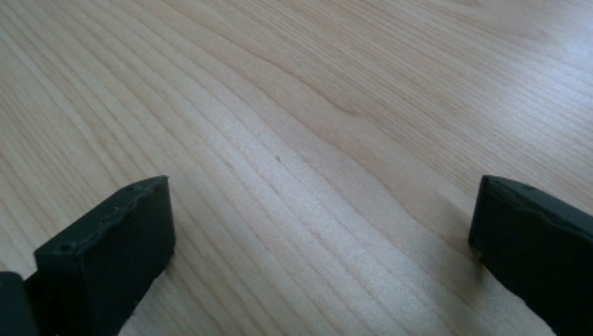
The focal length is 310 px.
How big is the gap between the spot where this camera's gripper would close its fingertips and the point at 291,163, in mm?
13

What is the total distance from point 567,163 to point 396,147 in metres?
0.063

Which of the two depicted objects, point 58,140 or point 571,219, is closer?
point 571,219

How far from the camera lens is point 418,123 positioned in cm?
12.1

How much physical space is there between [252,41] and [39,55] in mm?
98

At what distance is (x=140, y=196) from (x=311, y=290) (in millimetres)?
56

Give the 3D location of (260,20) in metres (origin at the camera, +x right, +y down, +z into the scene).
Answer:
(-0.017, -0.072, 0.148)

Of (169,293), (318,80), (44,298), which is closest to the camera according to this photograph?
(44,298)

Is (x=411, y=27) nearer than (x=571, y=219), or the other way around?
(x=571, y=219)

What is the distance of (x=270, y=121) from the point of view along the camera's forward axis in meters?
0.122

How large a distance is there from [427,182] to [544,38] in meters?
0.101

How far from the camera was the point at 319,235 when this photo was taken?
0.101 m

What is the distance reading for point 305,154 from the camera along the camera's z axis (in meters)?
0.115

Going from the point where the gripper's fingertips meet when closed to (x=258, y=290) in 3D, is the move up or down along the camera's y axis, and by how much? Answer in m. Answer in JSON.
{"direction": "down", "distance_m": 0.031}

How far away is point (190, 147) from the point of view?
0.116 m

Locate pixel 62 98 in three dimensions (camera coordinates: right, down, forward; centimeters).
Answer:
(-9.9, -2.9, 12.8)

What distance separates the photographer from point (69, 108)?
12.5cm

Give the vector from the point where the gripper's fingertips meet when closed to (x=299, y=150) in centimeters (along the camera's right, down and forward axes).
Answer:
(-0.7, -1.3, 0.3)

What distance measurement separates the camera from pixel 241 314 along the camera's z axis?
91mm

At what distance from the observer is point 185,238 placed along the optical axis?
0.332 ft

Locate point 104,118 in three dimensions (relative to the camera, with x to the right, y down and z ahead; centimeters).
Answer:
(-7.8, -2.0, 12.3)

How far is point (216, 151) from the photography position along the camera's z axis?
116 millimetres

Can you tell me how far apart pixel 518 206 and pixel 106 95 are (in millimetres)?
149

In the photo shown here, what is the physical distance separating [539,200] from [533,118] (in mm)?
73

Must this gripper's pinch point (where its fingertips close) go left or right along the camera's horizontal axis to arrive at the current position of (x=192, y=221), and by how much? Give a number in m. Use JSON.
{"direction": "left", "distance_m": 0.044}

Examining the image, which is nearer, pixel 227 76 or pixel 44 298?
pixel 44 298

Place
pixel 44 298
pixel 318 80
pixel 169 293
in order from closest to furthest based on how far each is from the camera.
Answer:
pixel 44 298 → pixel 169 293 → pixel 318 80
